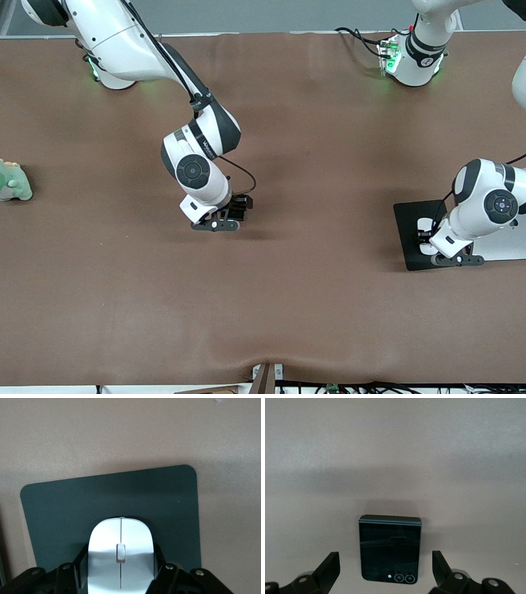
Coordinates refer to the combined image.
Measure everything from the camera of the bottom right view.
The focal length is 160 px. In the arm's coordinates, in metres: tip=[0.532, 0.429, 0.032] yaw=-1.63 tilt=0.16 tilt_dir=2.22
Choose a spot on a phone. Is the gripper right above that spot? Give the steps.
Phone: pixel (389, 549)
Going straight down, the gripper lands at: (388, 545)
Gap right in the image: about 0.001 m
Gap up in the image: about -0.005 m
Image right, in the arm's axes = (cos(yaw), sin(yaw)) = (cos(-1.63), sin(-1.63)) = (-0.059, -0.998)
Image up, in the arm's axes = (-sin(yaw), cos(yaw)) = (0.998, -0.059)
Move = gap right * image right + gap up * image up = 0.001 * (-0.059, -0.998) + (-0.005) * (0.998, -0.059) = (-0.005, -0.001) m
Target = tip + move = (0.532, 0.429) + (-0.005, -0.001) = (0.527, 0.428) m
Length of the move = sqrt((-0.005)^2 + (-0.001)^2) = 0.005 m
Lined up (within 0.02 m)? 0.005 < 0.02, so yes
